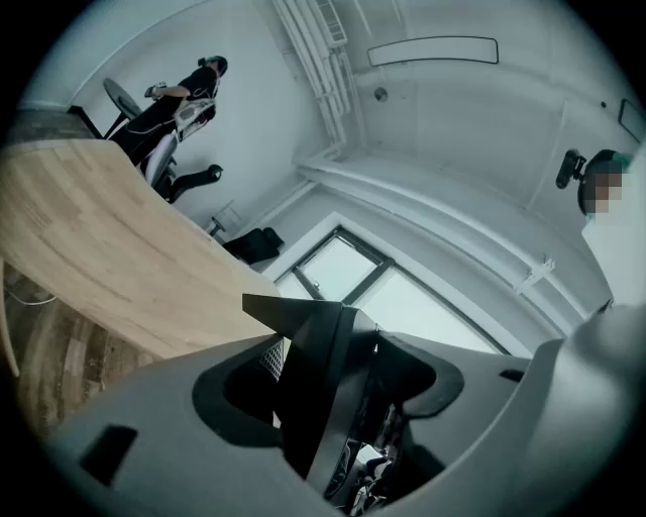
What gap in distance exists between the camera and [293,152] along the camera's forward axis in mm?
2223

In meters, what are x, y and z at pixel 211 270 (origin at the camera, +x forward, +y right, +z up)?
(0.570, -0.504, -0.047)

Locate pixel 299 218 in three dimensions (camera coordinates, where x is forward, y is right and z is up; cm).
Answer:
(219.2, -41.9, 60.1)

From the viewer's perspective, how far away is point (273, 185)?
91.98 inches

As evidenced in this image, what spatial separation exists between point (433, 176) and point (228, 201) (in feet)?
9.62

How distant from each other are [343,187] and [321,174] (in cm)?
54.8

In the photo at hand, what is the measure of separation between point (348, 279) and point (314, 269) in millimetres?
507

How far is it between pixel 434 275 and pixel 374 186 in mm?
1069

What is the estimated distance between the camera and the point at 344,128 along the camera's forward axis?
2028 mm

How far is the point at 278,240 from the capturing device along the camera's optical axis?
1969 millimetres

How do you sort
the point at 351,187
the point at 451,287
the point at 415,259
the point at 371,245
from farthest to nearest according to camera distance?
1. the point at 371,245
2. the point at 351,187
3. the point at 415,259
4. the point at 451,287

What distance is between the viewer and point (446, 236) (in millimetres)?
1032

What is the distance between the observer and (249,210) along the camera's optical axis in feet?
7.60

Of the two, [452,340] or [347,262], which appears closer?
[452,340]

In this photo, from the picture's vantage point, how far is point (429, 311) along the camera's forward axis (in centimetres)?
130.2

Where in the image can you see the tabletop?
[92, 253]

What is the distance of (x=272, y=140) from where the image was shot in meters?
1.91

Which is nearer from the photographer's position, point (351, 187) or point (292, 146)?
point (351, 187)
